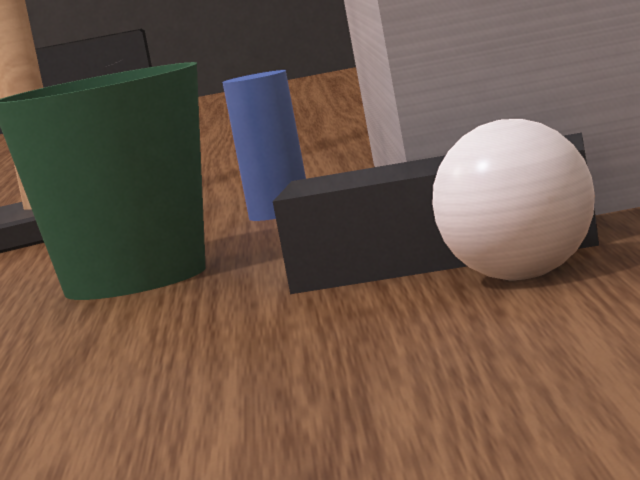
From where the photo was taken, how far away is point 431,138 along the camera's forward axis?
0.750 metres

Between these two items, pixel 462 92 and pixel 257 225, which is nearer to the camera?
pixel 462 92

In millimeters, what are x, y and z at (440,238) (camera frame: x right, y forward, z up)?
(45, 698, 1)

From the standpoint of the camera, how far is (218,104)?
1.698 m

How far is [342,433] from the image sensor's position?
498mm

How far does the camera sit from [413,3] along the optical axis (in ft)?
2.432

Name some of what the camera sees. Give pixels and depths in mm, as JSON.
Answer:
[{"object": "cylinder", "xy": [264, 138], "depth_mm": 908}]

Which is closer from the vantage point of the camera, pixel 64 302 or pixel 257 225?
pixel 64 302

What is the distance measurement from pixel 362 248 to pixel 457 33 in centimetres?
10.3

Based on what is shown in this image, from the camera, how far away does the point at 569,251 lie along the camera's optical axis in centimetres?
64.1

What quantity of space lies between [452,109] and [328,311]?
126 millimetres

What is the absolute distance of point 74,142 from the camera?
0.757 metres

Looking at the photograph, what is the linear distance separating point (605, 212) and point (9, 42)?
38.7 cm

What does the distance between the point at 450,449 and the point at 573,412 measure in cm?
3.6

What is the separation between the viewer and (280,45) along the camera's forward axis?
13.697 ft

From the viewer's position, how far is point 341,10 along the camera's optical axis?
13.321 ft

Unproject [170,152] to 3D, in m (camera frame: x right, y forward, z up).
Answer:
(-0.062, 0.771, 0.036)

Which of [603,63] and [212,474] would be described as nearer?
[212,474]
